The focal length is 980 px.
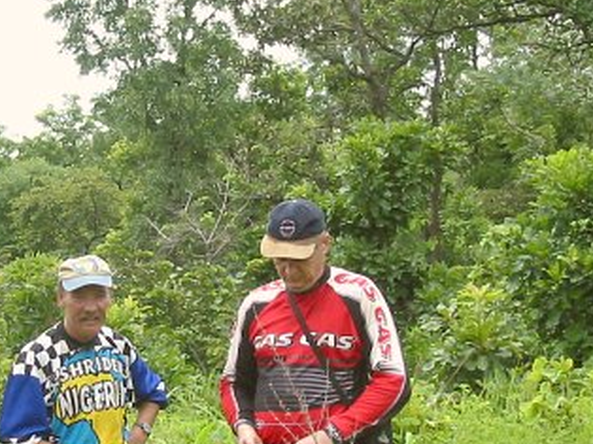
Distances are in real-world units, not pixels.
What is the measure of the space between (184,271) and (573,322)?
12.5ft

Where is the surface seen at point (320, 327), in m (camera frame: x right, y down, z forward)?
(0.07, 0.34, 3.20)

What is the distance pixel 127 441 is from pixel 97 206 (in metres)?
25.5

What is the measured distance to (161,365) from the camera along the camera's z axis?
7736 millimetres

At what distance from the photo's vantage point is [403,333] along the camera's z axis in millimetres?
8969

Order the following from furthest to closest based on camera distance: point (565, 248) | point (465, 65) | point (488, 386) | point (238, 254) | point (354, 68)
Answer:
point (465, 65) > point (354, 68) > point (238, 254) > point (565, 248) > point (488, 386)

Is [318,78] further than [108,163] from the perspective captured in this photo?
No

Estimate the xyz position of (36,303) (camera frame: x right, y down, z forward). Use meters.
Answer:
(-2.28, 0.71, 8.45)

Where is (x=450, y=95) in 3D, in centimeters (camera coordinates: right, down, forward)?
(319, -264, 2132)

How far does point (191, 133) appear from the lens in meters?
25.2

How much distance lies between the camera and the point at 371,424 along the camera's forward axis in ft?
9.93

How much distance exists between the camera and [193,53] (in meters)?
25.5

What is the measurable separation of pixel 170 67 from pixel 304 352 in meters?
23.1

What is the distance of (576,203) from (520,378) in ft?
6.30

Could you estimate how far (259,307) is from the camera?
11.0 feet

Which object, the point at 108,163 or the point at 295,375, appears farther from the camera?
the point at 108,163

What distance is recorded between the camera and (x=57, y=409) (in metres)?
3.22

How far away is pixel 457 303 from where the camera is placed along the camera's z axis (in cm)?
788

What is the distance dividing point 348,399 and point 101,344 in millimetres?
886

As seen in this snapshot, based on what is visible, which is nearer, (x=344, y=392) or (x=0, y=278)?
(x=344, y=392)

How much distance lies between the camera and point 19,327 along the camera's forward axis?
8514mm

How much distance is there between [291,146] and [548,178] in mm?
8178

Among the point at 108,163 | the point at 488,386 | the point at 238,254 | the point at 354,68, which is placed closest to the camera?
the point at 488,386
